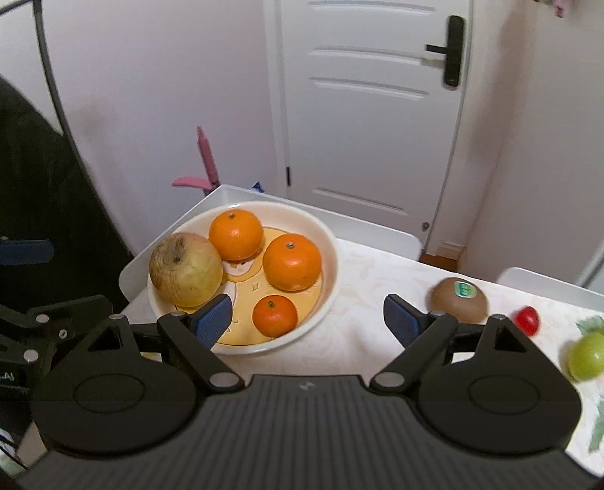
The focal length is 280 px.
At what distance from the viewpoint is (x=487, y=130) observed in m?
0.835

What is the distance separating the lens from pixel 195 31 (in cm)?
65.6

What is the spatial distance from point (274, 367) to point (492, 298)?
23.7cm

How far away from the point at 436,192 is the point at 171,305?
1.128m

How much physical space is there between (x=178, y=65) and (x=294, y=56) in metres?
0.518

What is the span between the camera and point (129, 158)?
0.634m

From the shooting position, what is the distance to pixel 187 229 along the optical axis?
307mm

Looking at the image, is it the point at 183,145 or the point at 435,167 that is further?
the point at 435,167

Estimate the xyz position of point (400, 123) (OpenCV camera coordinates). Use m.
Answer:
(0.370, -0.432, 0.992)

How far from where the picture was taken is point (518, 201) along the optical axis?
610 millimetres

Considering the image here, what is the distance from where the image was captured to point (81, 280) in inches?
17.02

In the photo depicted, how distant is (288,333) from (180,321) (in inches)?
5.14

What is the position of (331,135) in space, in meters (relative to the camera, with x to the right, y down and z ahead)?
(0.111, -0.430, 1.163)

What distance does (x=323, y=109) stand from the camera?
109.5cm

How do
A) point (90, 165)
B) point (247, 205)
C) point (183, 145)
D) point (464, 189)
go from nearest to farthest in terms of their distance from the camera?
point (247, 205)
point (90, 165)
point (183, 145)
point (464, 189)

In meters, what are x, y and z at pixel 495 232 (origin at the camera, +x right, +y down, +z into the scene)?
(0.630, -0.008, 0.781)

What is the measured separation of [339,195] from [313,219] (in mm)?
1064

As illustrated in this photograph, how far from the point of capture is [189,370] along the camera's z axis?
6.3 cm

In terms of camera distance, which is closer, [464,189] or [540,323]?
[540,323]

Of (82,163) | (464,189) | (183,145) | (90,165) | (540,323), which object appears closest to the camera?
(540,323)

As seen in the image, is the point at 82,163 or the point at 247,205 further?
the point at 82,163

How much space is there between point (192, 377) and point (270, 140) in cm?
130.1

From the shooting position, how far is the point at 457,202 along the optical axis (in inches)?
42.61
